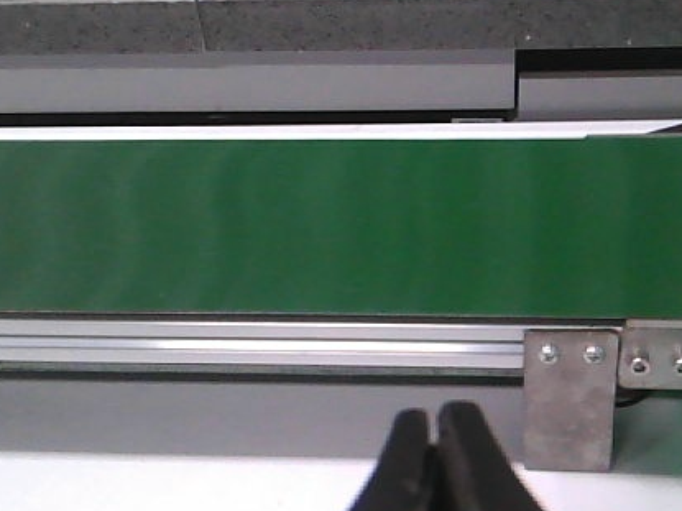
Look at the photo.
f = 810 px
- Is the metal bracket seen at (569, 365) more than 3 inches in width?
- no
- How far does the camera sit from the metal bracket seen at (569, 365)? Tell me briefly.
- The metal bracket seen at (569, 365) sits 29.3 centimetres from the camera.
